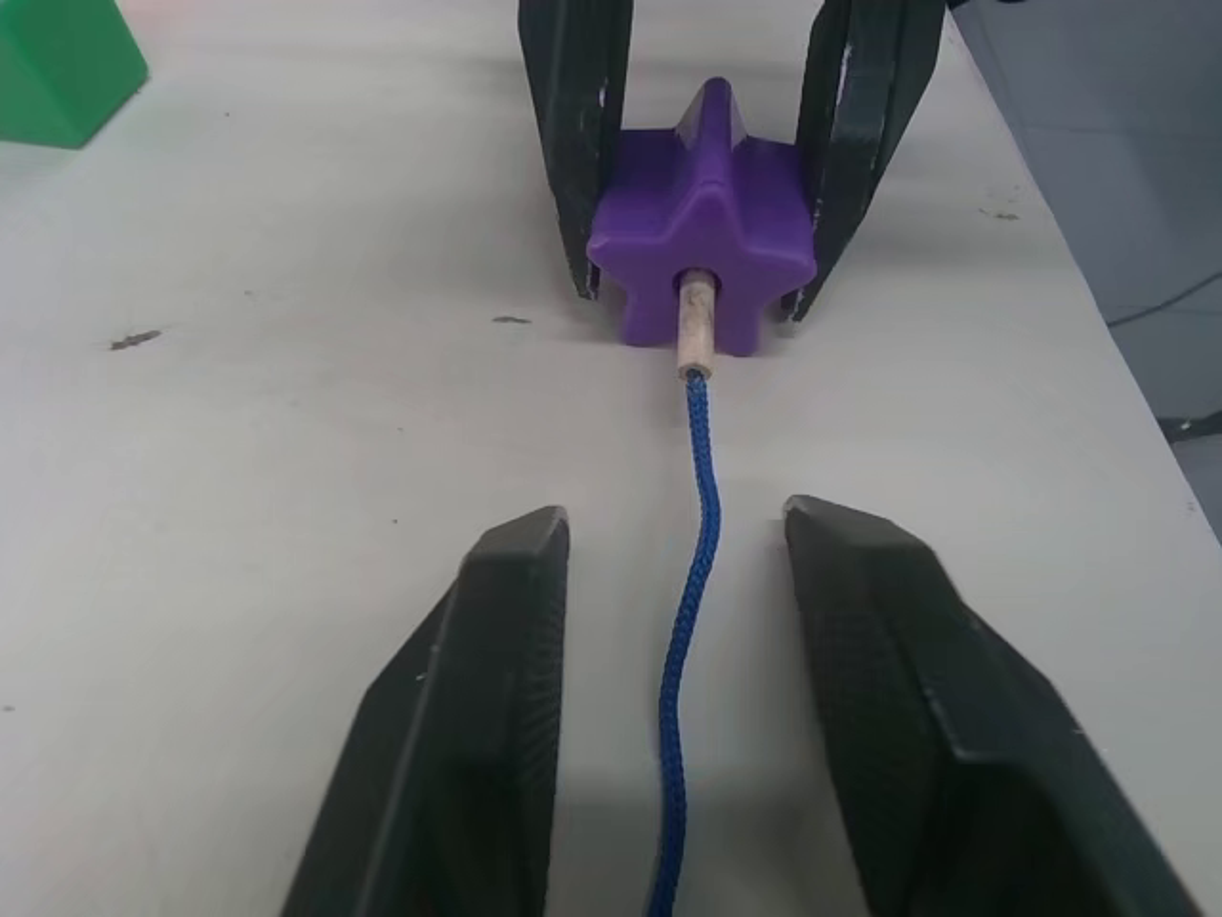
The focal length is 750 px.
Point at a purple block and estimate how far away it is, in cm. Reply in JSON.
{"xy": [701, 214], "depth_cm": 10.5}
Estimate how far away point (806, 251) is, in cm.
10.9
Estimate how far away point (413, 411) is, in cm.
11.6
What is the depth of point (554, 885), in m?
0.080
